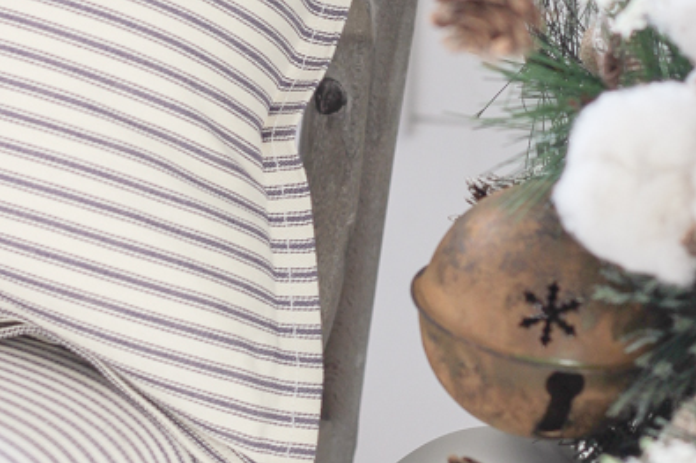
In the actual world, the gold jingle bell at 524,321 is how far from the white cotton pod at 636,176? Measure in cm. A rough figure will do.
about 10 cm
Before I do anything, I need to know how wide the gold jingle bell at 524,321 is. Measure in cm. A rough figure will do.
about 9 cm
